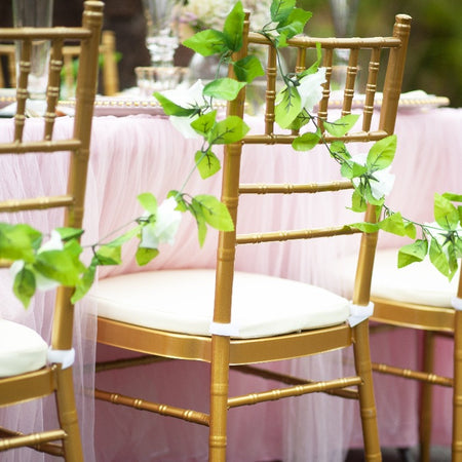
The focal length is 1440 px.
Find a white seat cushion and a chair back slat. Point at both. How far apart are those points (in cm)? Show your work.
White seat cushion: at (197, 303), depth ≈ 251.6 cm
Chair back slat: at (371, 87), depth ≈ 248.7 cm
Gap across the image ≈ 47.9 cm
Depth gap = 251.6 − 248.7 = 2.9 cm
Total distance = √(gap across the image² + depth gap²) = √(47.9² + 2.9²) = 48.0 cm
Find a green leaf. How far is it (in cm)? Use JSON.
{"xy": [59, 267], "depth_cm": 198.6}
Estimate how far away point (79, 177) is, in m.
2.154
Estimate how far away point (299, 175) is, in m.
2.891
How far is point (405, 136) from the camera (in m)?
3.122
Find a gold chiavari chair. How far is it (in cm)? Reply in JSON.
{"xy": [246, 299], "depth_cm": 255.8}
